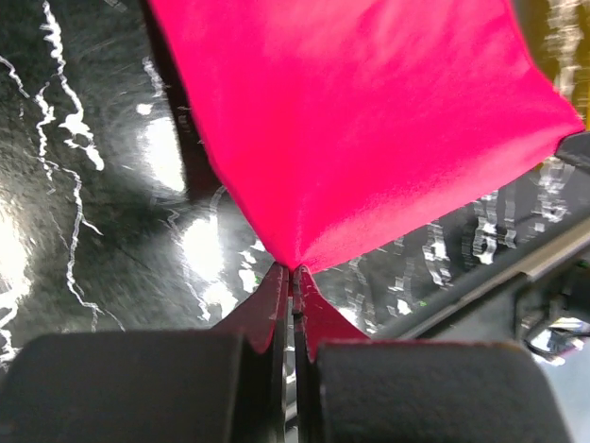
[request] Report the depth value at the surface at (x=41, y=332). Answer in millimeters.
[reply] Approx. 178mm.
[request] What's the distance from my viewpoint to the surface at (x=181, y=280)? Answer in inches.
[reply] Approx. 8.1in.
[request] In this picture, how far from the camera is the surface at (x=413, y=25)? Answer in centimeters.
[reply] Approx. 22.2cm.
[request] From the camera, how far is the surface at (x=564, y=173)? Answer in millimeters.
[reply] Approx. 375mm.
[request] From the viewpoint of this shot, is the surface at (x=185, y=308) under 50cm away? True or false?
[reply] True.
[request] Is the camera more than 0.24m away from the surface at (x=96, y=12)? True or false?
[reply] False.
